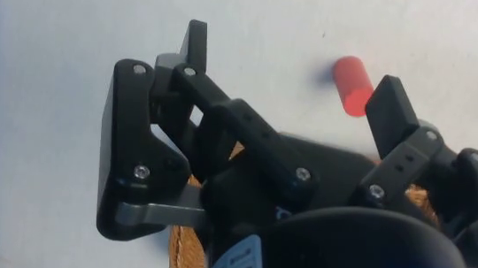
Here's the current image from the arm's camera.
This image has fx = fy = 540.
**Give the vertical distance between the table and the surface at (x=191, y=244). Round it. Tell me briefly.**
The surface at (x=191, y=244) is 4 centimetres above the table.

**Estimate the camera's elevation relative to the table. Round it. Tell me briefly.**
The camera is 46 centimetres above the table.

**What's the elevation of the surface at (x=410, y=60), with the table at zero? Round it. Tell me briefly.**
Measured up from the table, the surface at (x=410, y=60) is at 0 centimetres.

